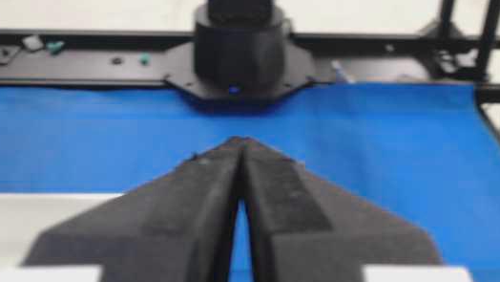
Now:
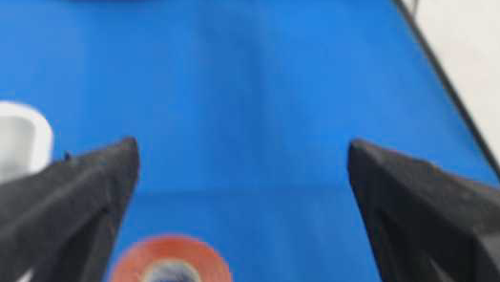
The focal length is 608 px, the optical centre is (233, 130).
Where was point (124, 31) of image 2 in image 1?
hidden
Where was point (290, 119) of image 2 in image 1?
hidden
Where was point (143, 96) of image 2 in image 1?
hidden
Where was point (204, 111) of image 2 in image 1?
hidden
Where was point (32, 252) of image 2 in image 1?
on the gripper
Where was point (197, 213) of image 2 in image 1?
out of view
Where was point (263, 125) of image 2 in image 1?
hidden
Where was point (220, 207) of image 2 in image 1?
out of view
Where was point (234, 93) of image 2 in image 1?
hidden
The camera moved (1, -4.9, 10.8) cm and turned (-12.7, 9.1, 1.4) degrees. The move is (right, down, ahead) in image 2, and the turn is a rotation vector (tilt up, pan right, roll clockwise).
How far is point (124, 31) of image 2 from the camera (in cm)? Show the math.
In image 1: hidden, so can't triangulate
Depth by eye ≈ 59.3 cm
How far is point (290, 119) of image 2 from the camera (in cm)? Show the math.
In image 1: hidden, so can't triangulate
Depth by eye ≈ 52.3 cm
